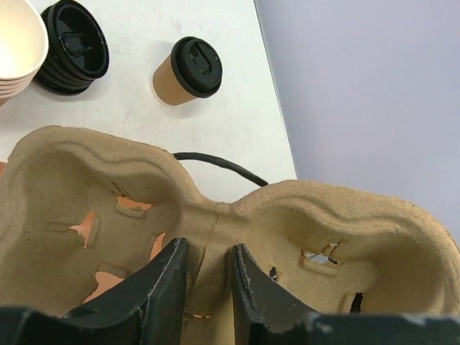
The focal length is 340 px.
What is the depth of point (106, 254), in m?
0.188
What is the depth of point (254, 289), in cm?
9.0
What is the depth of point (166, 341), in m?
0.101
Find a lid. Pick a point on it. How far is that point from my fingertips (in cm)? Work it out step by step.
Where the fingertips would meet: pixel (208, 249), depth ≈ 14.9 cm
Lid: pixel (196, 60), depth ≈ 48.3 cm
Forward = object depth − fingertip depth = 48.3 − 14.9 = 33.4 cm
Right of the fingertips ≈ -2.9 cm
Down from the fingertips ≈ -23.2 cm
Straight-line distance = √(forward² + right² + down²) = √(33.4² + (-2.9)² + (-23.2)²) = 40.8 cm
